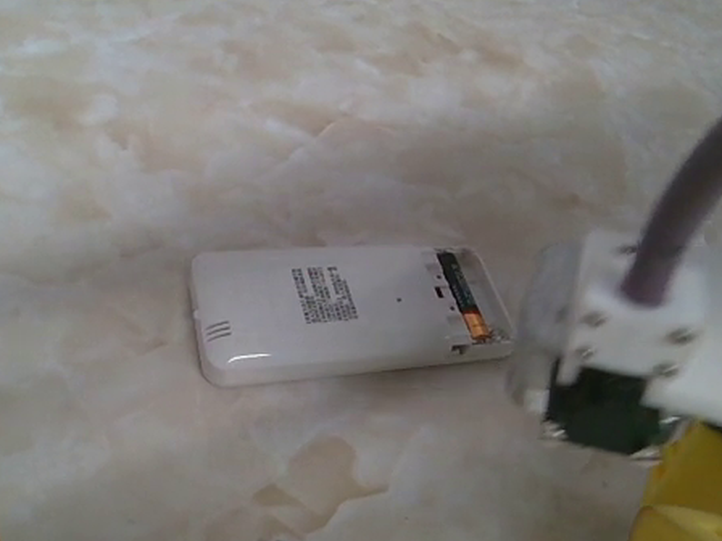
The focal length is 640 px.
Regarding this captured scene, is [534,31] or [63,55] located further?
[534,31]

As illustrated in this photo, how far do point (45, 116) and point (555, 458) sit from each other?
26.4cm

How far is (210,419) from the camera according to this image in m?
0.213

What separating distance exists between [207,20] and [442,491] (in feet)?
0.961

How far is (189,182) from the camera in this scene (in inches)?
11.11

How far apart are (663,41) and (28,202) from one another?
0.479 m

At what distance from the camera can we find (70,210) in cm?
25.4

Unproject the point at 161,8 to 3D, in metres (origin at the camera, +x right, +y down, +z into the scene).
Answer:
(-0.116, -0.152, 0.366)

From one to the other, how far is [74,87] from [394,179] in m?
0.163

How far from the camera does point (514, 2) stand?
49.2cm

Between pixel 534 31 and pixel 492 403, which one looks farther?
pixel 534 31

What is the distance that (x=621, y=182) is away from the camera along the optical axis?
37.5 cm

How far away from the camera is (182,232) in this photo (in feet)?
0.862

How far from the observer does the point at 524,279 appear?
0.990ft

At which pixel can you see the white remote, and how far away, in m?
[334,316], 0.235 m

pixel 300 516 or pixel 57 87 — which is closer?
pixel 300 516

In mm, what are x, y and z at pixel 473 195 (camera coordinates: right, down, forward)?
(56, -38, 331)

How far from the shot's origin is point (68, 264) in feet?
0.777
